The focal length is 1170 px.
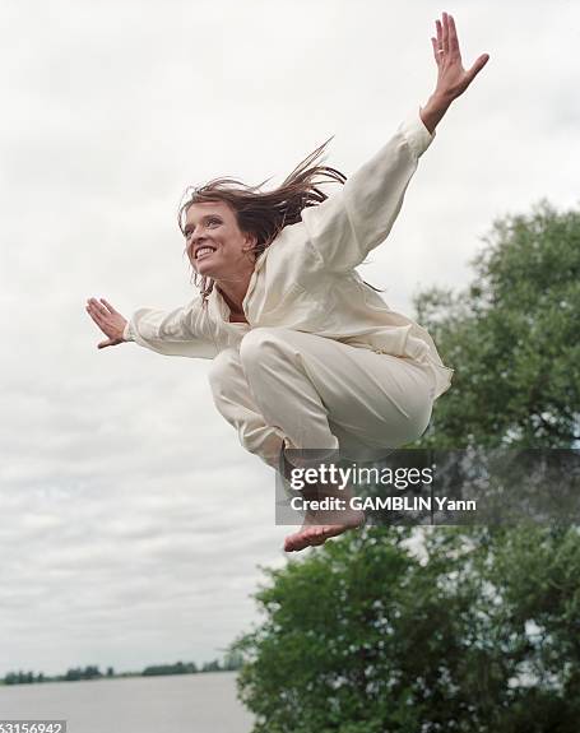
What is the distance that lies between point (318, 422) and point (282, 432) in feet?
0.37

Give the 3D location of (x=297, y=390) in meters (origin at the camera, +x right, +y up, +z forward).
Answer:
(0.02, -0.06, 2.67)

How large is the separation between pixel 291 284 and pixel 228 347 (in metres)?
0.40

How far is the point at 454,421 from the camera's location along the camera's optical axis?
11.3 meters

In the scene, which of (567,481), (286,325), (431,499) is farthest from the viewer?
(567,481)

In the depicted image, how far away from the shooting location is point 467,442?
36.5 feet

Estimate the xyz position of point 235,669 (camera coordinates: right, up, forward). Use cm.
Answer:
(-56, -308, 1187)

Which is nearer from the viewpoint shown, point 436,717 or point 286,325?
point 286,325

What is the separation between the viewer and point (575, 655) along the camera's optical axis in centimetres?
1057

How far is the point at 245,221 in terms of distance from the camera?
9.17ft

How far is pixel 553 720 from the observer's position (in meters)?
10.9

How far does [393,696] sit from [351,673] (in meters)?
0.46

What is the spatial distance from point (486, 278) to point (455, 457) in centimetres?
202

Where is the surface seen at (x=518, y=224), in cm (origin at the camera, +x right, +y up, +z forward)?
(229, 142, 1169)

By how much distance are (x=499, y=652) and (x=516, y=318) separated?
312cm

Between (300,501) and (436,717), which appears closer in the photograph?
(300,501)

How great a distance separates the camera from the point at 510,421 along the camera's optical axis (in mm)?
11073

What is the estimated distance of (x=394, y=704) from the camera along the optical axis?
11264 mm

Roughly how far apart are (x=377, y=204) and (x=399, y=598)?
9211 millimetres

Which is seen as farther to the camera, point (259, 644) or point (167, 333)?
point (259, 644)

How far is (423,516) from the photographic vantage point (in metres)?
10.5

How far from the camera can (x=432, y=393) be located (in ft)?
9.67

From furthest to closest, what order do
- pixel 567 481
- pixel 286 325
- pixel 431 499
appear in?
pixel 567 481, pixel 431 499, pixel 286 325
